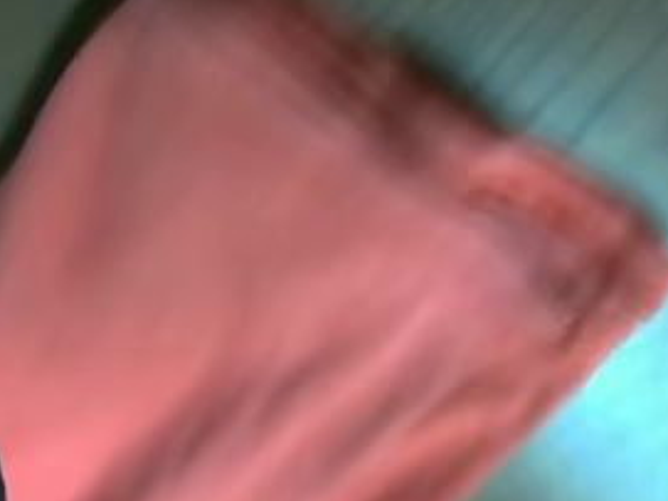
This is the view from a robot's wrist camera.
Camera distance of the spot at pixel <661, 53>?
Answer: The estimated depth of the spot at pixel <661, 53> from the camera is 20.1 cm.
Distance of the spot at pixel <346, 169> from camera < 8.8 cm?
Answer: no
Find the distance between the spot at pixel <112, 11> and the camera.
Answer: The spot at pixel <112, 11> is at a depth of 18.7 cm.
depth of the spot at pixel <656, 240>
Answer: From the lens, the spot at pixel <656, 240> is about 23.1 cm away.
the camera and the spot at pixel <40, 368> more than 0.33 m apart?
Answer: no
